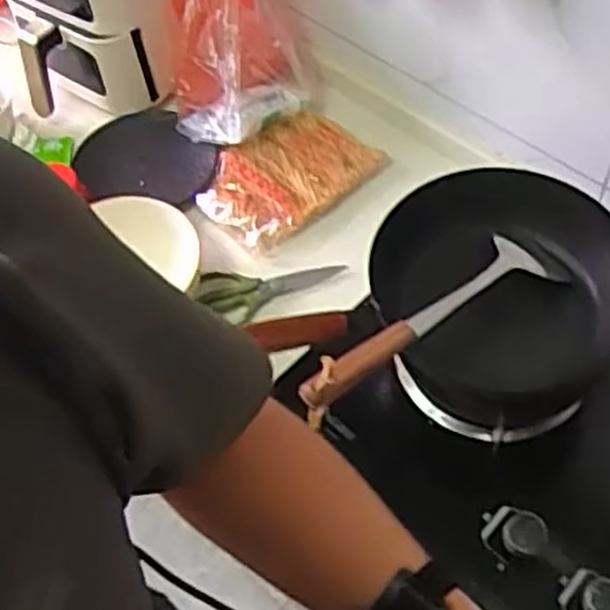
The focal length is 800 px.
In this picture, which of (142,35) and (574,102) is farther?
(142,35)

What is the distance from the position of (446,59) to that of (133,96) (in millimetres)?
486

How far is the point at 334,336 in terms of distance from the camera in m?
0.829

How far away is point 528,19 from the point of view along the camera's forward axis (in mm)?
950

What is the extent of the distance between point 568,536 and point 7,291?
40.09 inches

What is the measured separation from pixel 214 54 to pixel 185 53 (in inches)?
2.22

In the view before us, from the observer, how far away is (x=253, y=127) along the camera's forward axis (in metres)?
1.216

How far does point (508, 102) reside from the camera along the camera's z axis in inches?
42.08

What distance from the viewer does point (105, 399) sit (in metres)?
0.273

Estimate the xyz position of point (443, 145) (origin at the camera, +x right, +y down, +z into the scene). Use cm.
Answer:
(20.6, -23.8, 117.9)

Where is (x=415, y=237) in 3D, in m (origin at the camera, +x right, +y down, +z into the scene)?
(0.136, -0.084, 0.981)

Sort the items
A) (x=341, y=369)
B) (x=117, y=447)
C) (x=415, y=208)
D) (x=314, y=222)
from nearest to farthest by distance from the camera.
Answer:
1. (x=117, y=447)
2. (x=341, y=369)
3. (x=415, y=208)
4. (x=314, y=222)

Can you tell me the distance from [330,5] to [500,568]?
33.40 inches

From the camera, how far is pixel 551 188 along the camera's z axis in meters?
0.906

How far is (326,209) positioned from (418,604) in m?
0.737

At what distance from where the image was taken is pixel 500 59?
1.034 m

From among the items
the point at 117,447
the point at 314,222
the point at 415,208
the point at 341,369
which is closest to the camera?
the point at 117,447

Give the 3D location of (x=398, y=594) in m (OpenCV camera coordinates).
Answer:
(0.053, 0.164, 0.463)

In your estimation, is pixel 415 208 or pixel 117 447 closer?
pixel 117 447

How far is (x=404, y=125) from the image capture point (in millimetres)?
1217

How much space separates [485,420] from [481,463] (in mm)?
282

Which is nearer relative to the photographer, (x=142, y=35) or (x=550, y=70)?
(x=550, y=70)

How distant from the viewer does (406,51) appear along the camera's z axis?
3.789 feet
